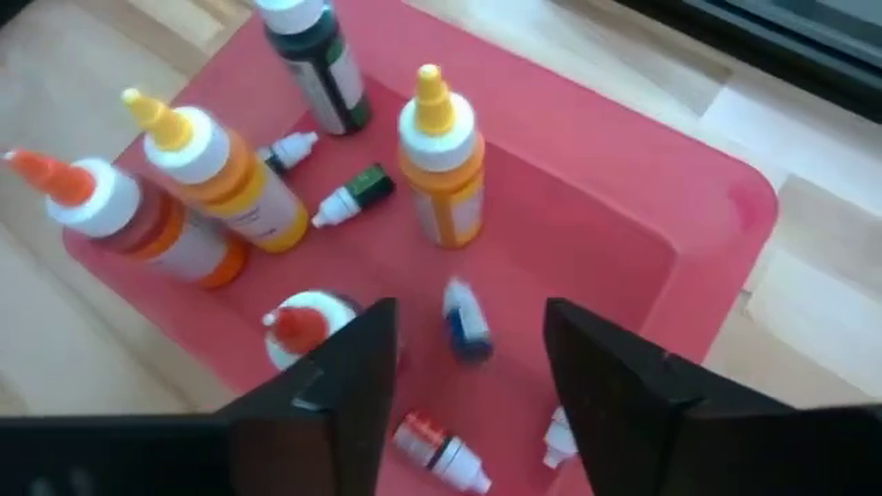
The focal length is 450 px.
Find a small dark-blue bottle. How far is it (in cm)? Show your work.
Pixel: (466, 324)
Edge pixels: (456, 279), (476, 361)
Size in the image = sqrt((476 - 456)**2 + (361 - 279)**2) = 84 px
True size ~ 4.3 cm
Depth = focal length * true size / size in the image = 450 * 4.3 / 84 = 23.0 cm
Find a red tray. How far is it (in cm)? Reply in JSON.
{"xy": [717, 207], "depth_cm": 20.7}
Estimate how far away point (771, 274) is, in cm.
22.6
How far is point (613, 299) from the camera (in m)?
0.229
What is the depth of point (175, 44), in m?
0.314
